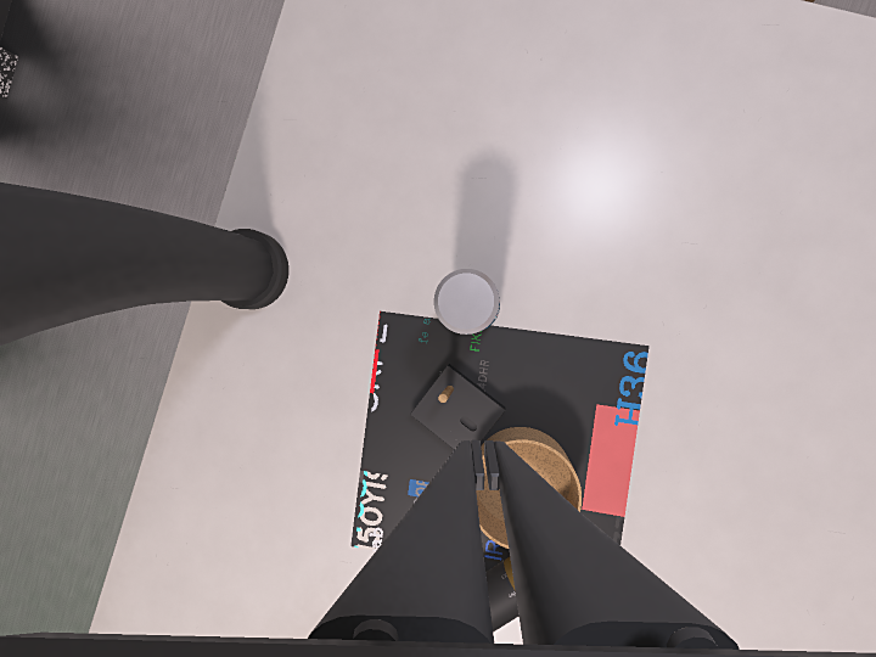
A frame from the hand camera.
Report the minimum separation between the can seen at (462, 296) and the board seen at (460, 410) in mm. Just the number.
42
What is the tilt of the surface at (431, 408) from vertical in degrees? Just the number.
90
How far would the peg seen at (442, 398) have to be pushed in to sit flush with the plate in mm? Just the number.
59
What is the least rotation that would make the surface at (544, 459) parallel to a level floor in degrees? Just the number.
0
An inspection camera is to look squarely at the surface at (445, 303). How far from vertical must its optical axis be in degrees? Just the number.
0
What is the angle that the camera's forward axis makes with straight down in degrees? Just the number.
8
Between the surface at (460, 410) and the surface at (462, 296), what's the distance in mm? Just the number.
164
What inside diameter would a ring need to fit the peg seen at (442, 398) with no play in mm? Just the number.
8
